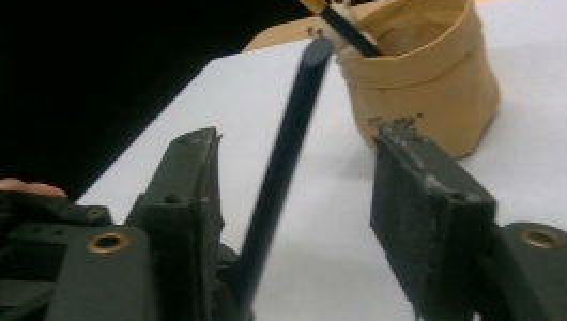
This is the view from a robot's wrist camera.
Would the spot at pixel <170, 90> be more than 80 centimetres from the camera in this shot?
yes

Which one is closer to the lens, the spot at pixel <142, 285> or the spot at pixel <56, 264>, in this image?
the spot at pixel <142, 285>

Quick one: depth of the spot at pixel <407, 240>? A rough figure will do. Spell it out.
nine centimetres

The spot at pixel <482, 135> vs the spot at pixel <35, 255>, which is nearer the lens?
the spot at pixel <35, 255>

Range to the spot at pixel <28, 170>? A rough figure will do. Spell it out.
one hundred two centimetres

